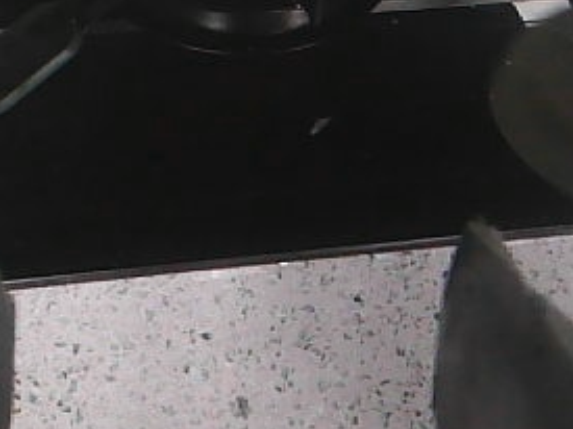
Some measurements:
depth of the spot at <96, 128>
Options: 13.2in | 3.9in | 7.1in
13.2in
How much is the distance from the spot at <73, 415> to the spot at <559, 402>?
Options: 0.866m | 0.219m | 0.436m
0.219m
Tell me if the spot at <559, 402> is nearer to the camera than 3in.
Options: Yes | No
No
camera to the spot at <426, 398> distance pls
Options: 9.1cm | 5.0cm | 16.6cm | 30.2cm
30.2cm
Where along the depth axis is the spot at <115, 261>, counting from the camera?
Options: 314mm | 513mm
314mm
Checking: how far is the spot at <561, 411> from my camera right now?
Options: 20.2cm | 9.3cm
9.3cm
